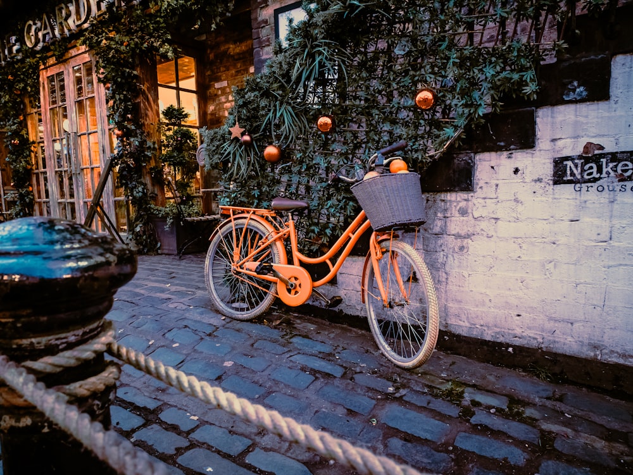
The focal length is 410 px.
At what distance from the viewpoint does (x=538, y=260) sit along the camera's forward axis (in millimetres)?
2492

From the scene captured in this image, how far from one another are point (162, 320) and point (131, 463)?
2813 millimetres

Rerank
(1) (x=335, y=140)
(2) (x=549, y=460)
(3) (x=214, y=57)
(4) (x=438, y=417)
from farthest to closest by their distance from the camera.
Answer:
(3) (x=214, y=57) > (1) (x=335, y=140) > (4) (x=438, y=417) > (2) (x=549, y=460)

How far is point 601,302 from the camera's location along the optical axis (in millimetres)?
2320

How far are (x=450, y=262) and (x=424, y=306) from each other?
377 millimetres

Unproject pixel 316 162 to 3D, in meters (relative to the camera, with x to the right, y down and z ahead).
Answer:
(0.00, -0.59, 3.21)

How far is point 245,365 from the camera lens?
2602mm

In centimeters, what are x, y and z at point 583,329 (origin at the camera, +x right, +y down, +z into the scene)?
(157, 54, 239)

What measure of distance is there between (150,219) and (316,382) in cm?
485

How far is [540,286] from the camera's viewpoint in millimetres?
2498

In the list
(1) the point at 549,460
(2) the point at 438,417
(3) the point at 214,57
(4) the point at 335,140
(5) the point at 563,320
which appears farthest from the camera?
(3) the point at 214,57

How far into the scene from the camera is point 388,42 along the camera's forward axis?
9.33 ft

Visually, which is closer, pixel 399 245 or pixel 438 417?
pixel 438 417

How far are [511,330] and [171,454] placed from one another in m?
2.09

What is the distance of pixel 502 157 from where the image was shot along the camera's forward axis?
2582mm

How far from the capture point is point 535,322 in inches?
99.7

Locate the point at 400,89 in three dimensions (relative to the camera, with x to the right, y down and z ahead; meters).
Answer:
(0.59, -1.04, 2.85)

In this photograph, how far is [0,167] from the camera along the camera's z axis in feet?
28.1

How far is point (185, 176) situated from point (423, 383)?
5523mm

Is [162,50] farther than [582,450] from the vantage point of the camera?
Yes

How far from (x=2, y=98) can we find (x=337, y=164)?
27.7 ft

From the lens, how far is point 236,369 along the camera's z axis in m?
2.56

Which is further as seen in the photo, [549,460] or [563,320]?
[563,320]
